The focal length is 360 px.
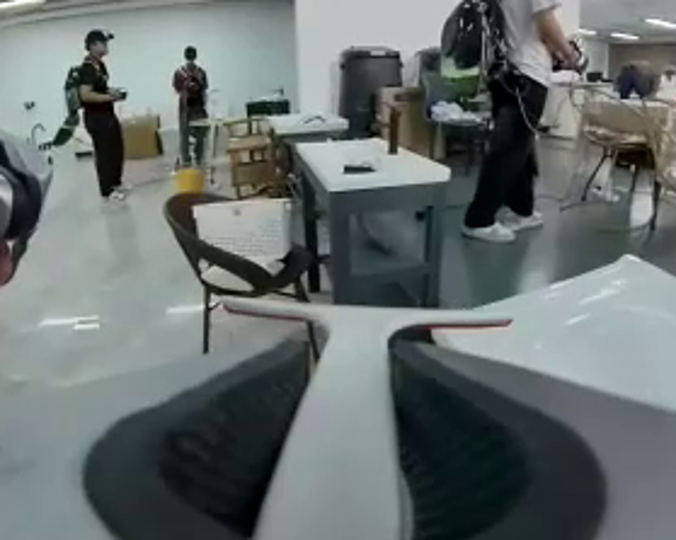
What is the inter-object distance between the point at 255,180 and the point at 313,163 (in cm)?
121.9

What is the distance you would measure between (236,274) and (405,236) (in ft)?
2.254

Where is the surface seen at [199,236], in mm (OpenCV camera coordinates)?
(-514, -111, 1323)

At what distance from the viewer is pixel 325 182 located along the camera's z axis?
3.688 ft

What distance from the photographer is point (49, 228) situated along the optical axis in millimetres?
2688

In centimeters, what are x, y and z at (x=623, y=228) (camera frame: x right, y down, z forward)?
(157.4, -13.9, 170.7)

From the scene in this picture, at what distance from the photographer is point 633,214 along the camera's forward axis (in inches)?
72.65

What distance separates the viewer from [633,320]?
1.423 ft

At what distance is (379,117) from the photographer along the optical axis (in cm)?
301.8

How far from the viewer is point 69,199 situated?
3327mm

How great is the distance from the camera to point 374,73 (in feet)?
9.649

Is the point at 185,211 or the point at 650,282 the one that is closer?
the point at 650,282

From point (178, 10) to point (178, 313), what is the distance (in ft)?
16.320

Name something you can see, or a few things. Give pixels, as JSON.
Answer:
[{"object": "squeegee handle", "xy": [321, 504]}]

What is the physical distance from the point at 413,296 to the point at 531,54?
3.890 ft

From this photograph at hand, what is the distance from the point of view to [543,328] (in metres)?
0.462

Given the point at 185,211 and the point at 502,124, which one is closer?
the point at 185,211

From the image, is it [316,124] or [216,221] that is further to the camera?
[316,124]
